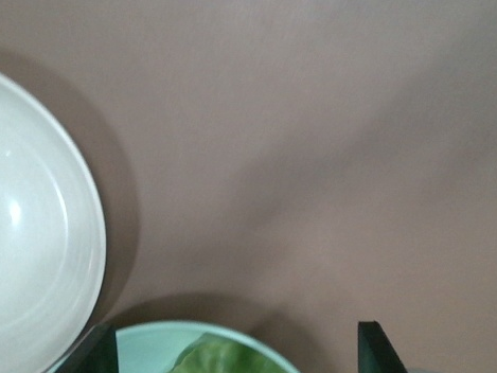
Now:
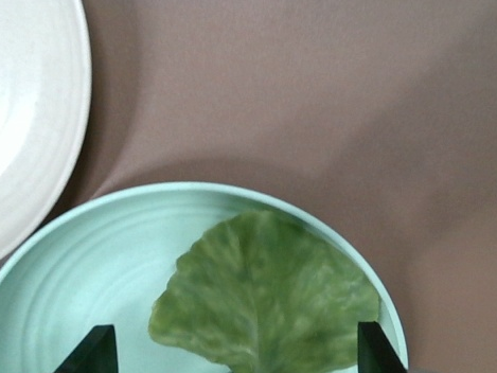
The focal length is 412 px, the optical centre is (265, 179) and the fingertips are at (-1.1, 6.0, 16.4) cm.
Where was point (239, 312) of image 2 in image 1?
out of view
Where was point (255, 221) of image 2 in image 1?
[221, 349]
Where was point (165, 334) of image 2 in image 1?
out of view
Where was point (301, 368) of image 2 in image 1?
out of view
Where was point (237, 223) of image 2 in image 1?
[207, 350]
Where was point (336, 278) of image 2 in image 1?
out of view
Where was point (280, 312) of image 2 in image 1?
out of view
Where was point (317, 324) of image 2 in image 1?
out of view
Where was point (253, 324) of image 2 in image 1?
out of view
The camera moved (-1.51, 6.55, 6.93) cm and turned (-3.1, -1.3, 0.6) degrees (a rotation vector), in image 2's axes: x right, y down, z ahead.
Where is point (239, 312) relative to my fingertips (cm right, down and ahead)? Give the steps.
Same point in image 1: out of view, so can't triangulate
Depth by eye ~ 16.9 cm
Right of the camera = (x - centre x) * depth / focal length = (239 - 265) * 16.9 / 412 = -1.1 cm
Down from the camera = (y - centre y) * depth / focal length = (312 - 179) * 16.9 / 412 = 5.5 cm
Offset = (right, down, depth) - fingertips = (-1.1, 5.5, 16.9) - (-1.1, 6.0, 16.4) = (0.0, -0.5, 0.5) cm
Would the fingertips close on that exact spot? maybe
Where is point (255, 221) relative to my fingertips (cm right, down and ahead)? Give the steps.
Same point in image 1: (221, 349)
Lens distortion: small
With the camera's turn undone = (221, 349) rotated by (3.1, 1.3, -0.6) degrees = (233, 324)
Disparity in y = 324 - 221 = 103 px
Pixels from centre = 324 - 179 = 145 px
Depth = (focal length * move down - pixels from centre * move ahead) / disparity = (412 * 6.55 - 145 * 6.93) / 103 = (2698.6 - 1004.85) / 103 = 1693.75 / 103 = 16.4 cm
Right of the camera = (x - centre x) * depth / focal length = (255 - 265) * 16.4 / 412 = -0.4 cm
Down from the camera = (y - centre y) * depth / focal length = (221 - 179) * 16.4 / 412 = 1.7 cm
Offset = (right, down, depth) - fingertips = (-0.4, 1.7, 16.4) - (-1.1, 6.0, 16.4) = (0.7, -4.3, 0.0) cm
Would the fingertips close on that exact spot? no
